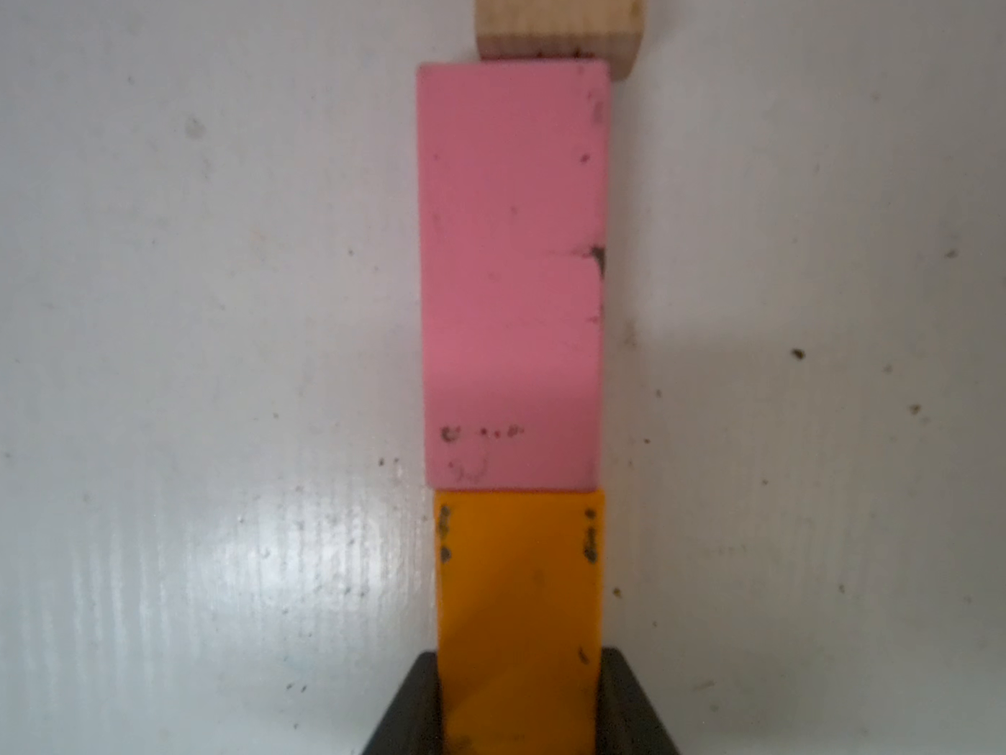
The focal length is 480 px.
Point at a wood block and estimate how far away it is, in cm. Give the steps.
Pixel: (532, 21)
Edge pixels: (475, 31), (642, 31)
Size in the image = 642 - 475 = 167 px
True size ≈ 2.5 cm
Distance from the camera = focal length · true size / size in the image = 480 · 2.5 / 167 = 7.2 cm
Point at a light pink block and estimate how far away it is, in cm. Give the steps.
Pixel: (513, 119)
Edge pixels: (422, 275), (602, 275)
Size in the image = 602 - 422 = 180 px
True size ≈ 2.9 cm
Distance from the camera = focal length · true size / size in the image = 480 · 2.9 / 180 = 7.7 cm
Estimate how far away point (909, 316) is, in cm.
9.4
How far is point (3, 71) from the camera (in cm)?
8.7
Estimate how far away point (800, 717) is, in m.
0.108
